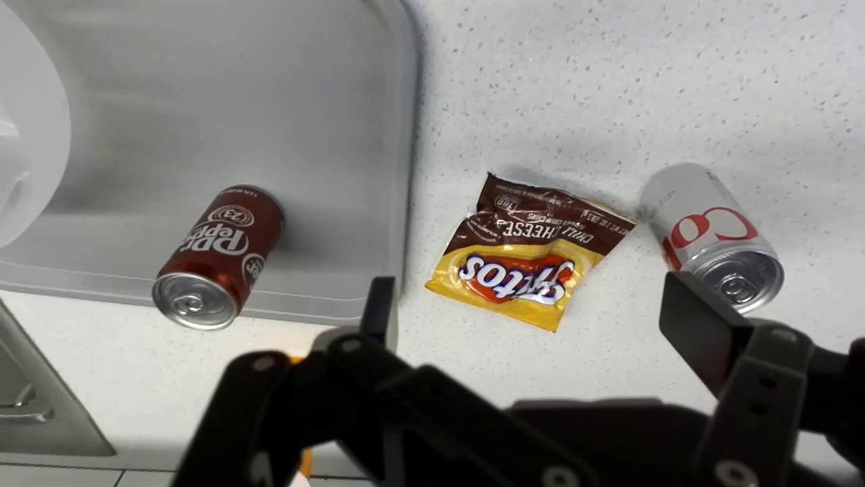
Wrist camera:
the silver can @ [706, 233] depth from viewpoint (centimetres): 29
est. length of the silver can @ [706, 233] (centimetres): 11
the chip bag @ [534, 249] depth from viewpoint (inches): 15
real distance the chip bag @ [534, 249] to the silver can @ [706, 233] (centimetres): 12
